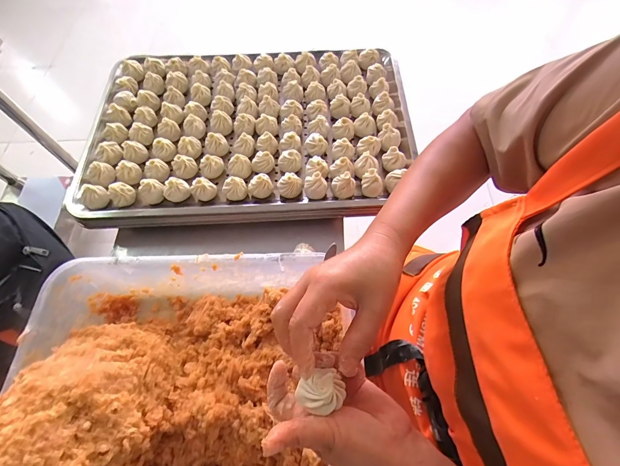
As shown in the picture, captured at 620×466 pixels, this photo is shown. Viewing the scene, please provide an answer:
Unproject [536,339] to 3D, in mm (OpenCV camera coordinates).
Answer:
(144, 67, 204)

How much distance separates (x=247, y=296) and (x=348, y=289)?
28.0 centimetres

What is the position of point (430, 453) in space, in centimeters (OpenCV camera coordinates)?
(9.6, 17.4, 25.4)

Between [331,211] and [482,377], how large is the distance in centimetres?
33.4

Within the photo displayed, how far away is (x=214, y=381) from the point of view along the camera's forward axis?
0.398 meters

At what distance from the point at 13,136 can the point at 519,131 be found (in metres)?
2.325

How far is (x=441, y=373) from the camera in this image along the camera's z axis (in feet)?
0.968

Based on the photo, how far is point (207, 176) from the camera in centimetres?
55.5

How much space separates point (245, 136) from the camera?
55.5 cm

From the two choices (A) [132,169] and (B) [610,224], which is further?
(A) [132,169]

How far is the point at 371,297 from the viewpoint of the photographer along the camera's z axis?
24.2cm

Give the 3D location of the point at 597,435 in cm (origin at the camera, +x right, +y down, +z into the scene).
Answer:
(15.7, 11.1, 17.5)

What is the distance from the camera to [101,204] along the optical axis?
1.738 feet

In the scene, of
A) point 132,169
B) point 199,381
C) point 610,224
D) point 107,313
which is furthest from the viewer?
point 132,169

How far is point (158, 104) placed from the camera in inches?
24.72

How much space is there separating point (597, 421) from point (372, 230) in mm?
181

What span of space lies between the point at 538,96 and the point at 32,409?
488 mm

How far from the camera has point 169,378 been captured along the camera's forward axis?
0.407m

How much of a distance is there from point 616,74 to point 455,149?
0.123m

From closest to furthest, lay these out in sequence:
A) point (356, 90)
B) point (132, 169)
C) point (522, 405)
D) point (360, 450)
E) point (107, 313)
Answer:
point (522, 405), point (360, 450), point (107, 313), point (132, 169), point (356, 90)

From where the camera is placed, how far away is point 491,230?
0.258 m

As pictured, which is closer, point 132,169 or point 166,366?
point 166,366
